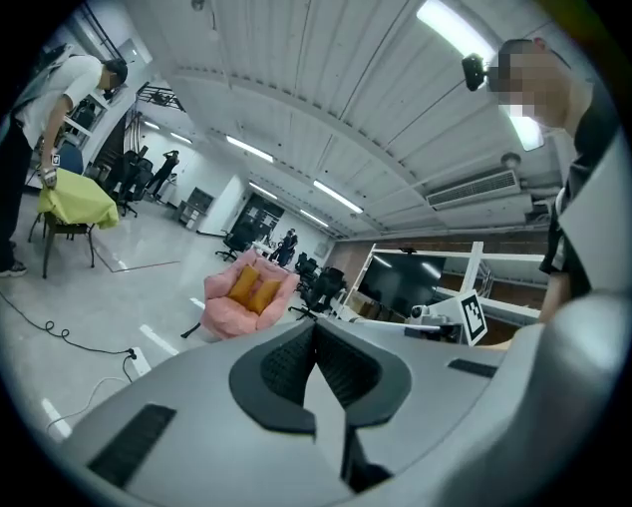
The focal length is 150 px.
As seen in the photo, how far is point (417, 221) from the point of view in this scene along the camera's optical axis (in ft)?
9.574

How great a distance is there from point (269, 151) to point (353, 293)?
3.909 metres

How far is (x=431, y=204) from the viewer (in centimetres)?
180.3

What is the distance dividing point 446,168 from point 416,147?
494 mm

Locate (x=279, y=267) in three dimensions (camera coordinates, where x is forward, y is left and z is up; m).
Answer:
(1.559, 0.384, -0.154)

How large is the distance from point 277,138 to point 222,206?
319.3cm

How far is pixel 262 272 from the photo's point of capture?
1460 millimetres

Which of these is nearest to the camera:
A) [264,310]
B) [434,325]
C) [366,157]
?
[434,325]

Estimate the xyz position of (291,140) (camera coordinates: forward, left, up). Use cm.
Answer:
(256.2, 49.0, 227.8)

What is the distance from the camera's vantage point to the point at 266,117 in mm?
2131

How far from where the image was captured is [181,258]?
6.911 ft

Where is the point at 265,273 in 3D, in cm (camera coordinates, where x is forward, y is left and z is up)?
(146.4, 50.6, -20.8)

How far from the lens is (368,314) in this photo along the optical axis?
2483mm

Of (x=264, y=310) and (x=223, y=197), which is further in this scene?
(x=223, y=197)

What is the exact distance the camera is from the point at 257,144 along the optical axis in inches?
123.63

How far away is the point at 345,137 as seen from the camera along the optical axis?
1703 millimetres

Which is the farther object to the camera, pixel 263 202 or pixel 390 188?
pixel 263 202

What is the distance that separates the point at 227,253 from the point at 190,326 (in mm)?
3087

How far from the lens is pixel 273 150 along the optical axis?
3150 millimetres

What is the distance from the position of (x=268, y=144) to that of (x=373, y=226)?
11.426 feet

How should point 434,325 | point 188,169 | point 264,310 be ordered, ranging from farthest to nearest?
point 188,169
point 264,310
point 434,325

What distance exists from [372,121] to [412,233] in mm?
2325

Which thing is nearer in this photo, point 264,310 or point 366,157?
point 264,310
